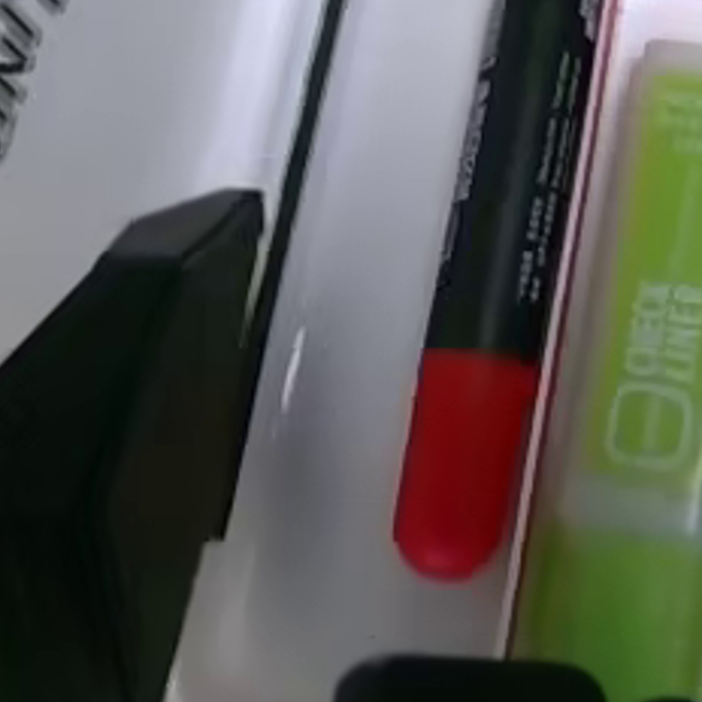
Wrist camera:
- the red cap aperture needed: 1.6 cm
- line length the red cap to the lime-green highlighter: 3.5 cm
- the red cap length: 3.4 cm
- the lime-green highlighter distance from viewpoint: 17.9 cm
